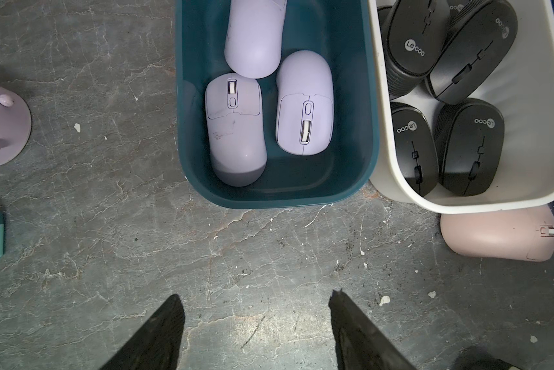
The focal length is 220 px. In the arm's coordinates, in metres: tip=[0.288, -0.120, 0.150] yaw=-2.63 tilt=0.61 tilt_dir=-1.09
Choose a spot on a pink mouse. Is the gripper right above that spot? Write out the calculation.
Pink mouse: at (500, 236)
Where the gripper would land: (254, 257)
Gap right in the picture ≈ 0.230 m
Gap up in the picture ≈ 0.021 m
Picture right, in the arm's axes = (cos(yaw), sin(yaw)) = (cos(-2.63), sin(-2.63)) = (-0.872, -0.490)
Picture up, in the arm's axes = (-sin(yaw), cos(yaw)) = (0.490, -0.872)
Move = gap right × picture right + gap up × picture up = 0.230 × (-0.872, -0.490) + 0.021 × (0.490, -0.872) = (-0.190, -0.131) m
Target = tip + move = (0.288, -0.120) + (-0.190, -0.131) = (0.098, -0.251) m
Distance to move = √((-0.190)² + (-0.131)²) = 0.231 m
Lined up (within 0.02 m)? 0.231 ≥ 0.02, so no
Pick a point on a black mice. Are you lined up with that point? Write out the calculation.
Black mice: at (473, 145)
Where the gripper would land: (254, 257)
Gap right in the picture ≈ 0.215 m
Gap up in the picture ≈ 0.104 m
Picture right, in the arm's axes = (cos(yaw), sin(yaw)) = (cos(-2.63), sin(-2.63)) = (-0.872, -0.490)
Picture up, in the arm's axes = (-sin(yaw), cos(yaw)) = (0.490, -0.872)
Move = gap right × picture right + gap up × picture up = 0.215 × (-0.872, -0.490) + 0.104 × (0.490, -0.872) = (-0.137, -0.196) m
Target = tip + move = (0.288, -0.120) + (-0.137, -0.196) = (0.151, -0.316) m
Distance to move = √((-0.137)² + (-0.196)²) = 0.239 m
Lined up (within 0.02 m)? 0.239 ≥ 0.02, so no
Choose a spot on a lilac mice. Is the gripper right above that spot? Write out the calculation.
Lilac mice: at (303, 101)
Where the gripper would land: (254, 257)
Gap right in the picture ≈ 0.046 m
Gap up in the picture ≈ 0.142 m
Picture right, in the arm's axes = (cos(yaw), sin(yaw)) = (cos(-2.63), sin(-2.63)) = (-0.872, -0.490)
Picture up, in the arm's axes = (-sin(yaw), cos(yaw)) = (0.490, -0.872)
Move = gap right × picture right + gap up × picture up = 0.046 × (-0.872, -0.490) + 0.142 × (0.490, -0.872) = (0.029, -0.146) m
Target = tip + move = (0.288, -0.120) + (0.029, -0.146) = (0.317, -0.266) m
Distance to move = √(0.029² + (-0.146)²) = 0.149 m
Lined up (within 0.02 m)? 0.149 ≥ 0.02, so no
